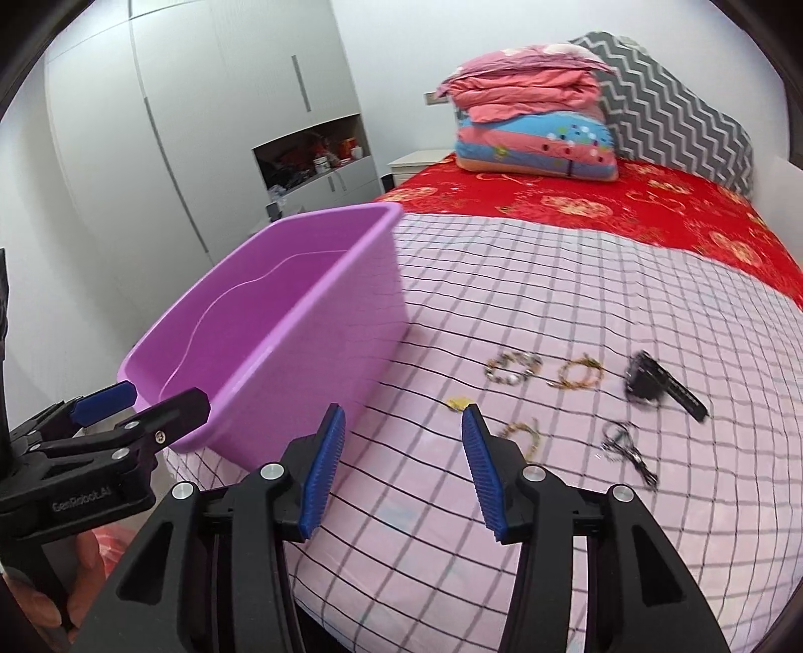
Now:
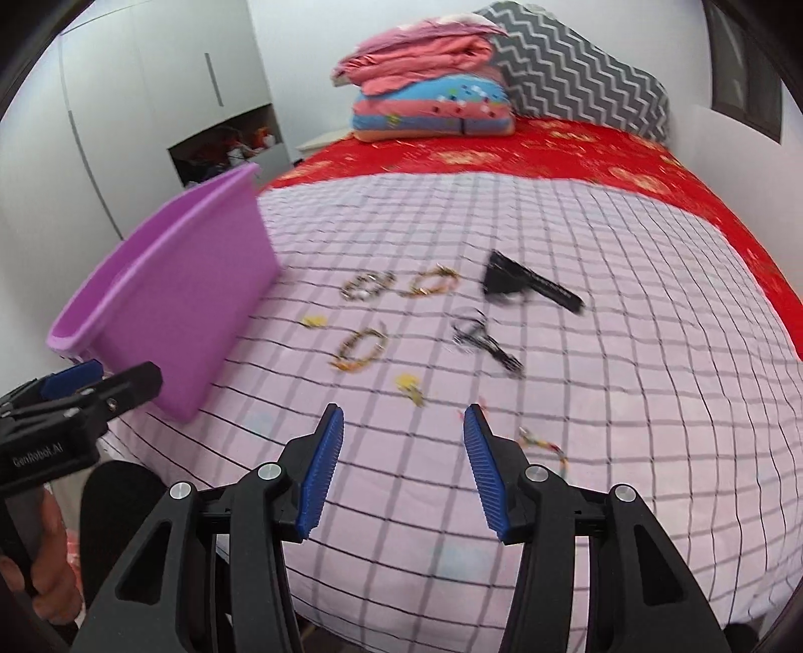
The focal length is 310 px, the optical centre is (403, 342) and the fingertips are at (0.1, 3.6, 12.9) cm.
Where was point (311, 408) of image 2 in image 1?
[461, 508]
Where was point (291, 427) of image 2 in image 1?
[436, 525]
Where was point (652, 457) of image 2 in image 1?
[731, 562]
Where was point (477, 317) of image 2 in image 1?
[622, 421]
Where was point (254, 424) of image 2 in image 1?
[394, 517]
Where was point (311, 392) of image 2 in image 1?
[460, 490]
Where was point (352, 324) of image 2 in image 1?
[501, 413]
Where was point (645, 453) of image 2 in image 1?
[727, 559]
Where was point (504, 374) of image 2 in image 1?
[643, 487]
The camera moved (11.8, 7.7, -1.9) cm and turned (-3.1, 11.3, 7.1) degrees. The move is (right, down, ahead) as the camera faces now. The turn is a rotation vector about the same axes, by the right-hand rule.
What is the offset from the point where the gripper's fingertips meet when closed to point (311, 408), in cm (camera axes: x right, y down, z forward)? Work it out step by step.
Same point in image 1: (461, 508)
Lens distortion: too large to triangulate
Estimated depth: about 30.6 cm
Right of the camera: about -9.5 cm
Down from the camera: about 6.8 cm
From the fingertips = (right, down, depth) - fingertips = (-9.5, 6.8, 30.6) - (0.1, 3.6, 12.9) = (-9.6, 3.2, 17.7) cm
Between the fingers? no
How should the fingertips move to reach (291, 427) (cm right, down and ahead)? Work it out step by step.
Same point in image 1: (436, 525)
Lens distortion: too large to triangulate
Estimated depth: about 29.4 cm
Right of the camera: about -11.5 cm
Down from the camera: about 8.7 cm
From the fingertips = (right, down, depth) - fingertips = (-11.5, 8.7, 29.4) - (0.1, 3.6, 12.9) = (-11.6, 5.1, 16.5) cm
Between the fingers? no
